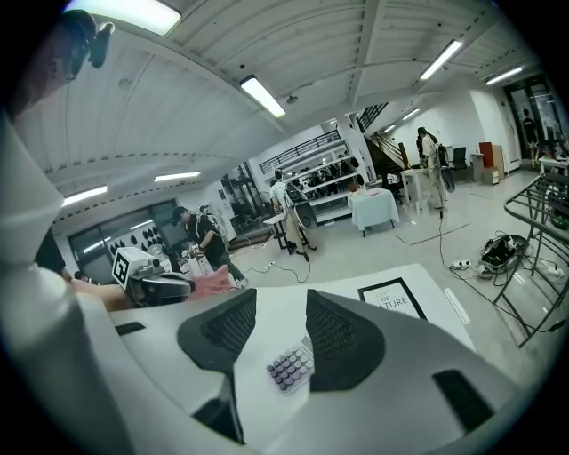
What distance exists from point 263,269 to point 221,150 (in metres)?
3.28

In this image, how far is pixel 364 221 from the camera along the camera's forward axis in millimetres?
2006

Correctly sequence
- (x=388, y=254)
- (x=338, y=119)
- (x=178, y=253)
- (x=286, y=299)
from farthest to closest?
(x=178, y=253)
(x=338, y=119)
(x=388, y=254)
(x=286, y=299)

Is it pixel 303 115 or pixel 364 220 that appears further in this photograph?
pixel 303 115

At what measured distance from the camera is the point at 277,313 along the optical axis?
447 mm

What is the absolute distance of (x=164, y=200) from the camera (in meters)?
3.48

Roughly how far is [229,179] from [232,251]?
280.6cm

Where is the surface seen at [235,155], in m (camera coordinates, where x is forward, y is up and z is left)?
(3.936, 2.219, 1.627)

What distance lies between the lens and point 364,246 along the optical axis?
6.224 ft

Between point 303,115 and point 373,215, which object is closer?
point 373,215

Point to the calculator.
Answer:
(291, 365)

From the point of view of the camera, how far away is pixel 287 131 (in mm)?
3332

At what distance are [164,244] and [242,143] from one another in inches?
152.19

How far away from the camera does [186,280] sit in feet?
0.69

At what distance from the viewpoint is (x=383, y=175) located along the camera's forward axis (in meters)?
2.89

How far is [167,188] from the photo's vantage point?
350.2cm

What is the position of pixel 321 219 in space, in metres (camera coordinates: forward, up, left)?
(3.516, 0.113, -0.968)

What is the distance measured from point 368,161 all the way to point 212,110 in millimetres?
5141
